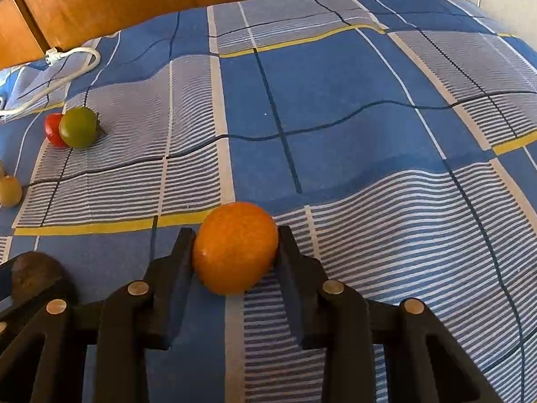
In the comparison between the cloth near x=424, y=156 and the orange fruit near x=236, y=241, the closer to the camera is the orange fruit.
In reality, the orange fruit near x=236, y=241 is three centimetres wide.
